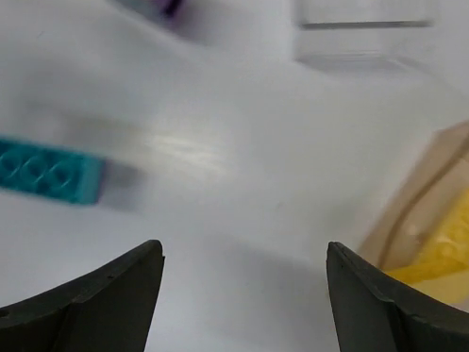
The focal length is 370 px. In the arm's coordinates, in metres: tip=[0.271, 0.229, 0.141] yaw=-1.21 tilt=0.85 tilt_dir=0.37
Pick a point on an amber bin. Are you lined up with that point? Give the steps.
Amber bin: pixel (461, 167)
Spot straight below the gripper: (253, 224)
Error right in the image ≈ 0.155 m
Error up in the image ≈ 0.043 m
Image right, in the arm's axes = (cos(yaw), sin(yaw)) = (cos(-1.21), sin(-1.21)) = (0.353, -0.936)
Image up, in the arm's axes = (-sin(yaw), cos(yaw)) = (0.936, 0.353)
Move = error right × image right + error up × image up = 0.155 × (0.353, -0.936) + 0.043 × (0.936, 0.353) = (0.095, -0.130) m
Goal = tip + move = (0.271, 0.229) + (0.095, -0.130) = (0.366, 0.099) m
Length of the move = √(0.095² + (-0.130)²) = 0.161 m
Lined up (within 0.02 m)? 0.161 ≥ 0.02, so no
